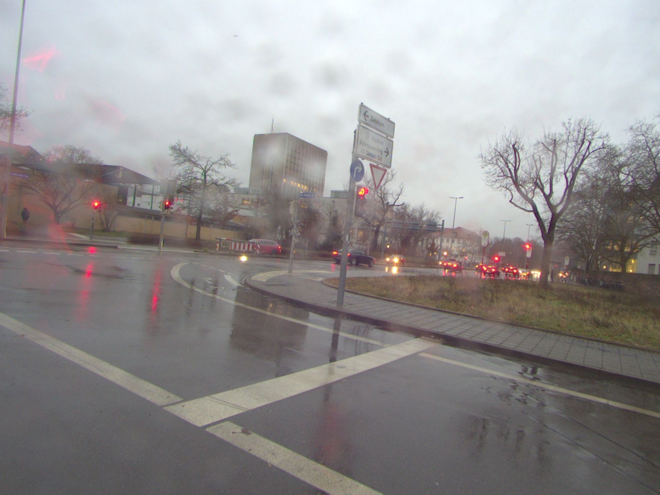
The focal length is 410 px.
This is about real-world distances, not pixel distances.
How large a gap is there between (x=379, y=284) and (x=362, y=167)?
5.51 m

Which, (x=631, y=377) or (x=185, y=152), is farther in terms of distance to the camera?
(x=185, y=152)

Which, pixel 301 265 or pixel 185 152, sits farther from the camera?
pixel 185 152

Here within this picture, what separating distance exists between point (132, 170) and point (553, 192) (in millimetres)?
68724

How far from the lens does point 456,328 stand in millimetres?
9207

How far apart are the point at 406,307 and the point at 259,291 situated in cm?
455

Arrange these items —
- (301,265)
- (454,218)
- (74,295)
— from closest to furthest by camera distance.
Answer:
1. (74,295)
2. (301,265)
3. (454,218)

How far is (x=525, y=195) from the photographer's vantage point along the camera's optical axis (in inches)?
965

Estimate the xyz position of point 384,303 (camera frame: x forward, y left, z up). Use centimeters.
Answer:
(1194, -163, -161)

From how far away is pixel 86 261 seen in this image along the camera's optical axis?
14673 millimetres

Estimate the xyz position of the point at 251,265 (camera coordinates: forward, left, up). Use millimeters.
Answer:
(32027, 6050, -1364)

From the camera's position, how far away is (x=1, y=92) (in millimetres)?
13294

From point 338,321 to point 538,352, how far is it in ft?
14.0

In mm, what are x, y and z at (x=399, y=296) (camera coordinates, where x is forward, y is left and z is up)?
(12969, -2245, -1510)

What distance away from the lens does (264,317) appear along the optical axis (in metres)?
8.79

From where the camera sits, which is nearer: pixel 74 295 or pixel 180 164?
pixel 74 295

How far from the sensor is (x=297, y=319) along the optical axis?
348 inches

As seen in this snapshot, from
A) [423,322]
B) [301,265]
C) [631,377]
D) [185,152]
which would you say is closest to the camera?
[631,377]

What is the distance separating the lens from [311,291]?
42.6 ft

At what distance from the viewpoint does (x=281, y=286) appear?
14.0 metres

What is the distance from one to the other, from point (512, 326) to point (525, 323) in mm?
464

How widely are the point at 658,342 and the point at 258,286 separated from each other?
10975 millimetres

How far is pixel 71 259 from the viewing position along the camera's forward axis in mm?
14870
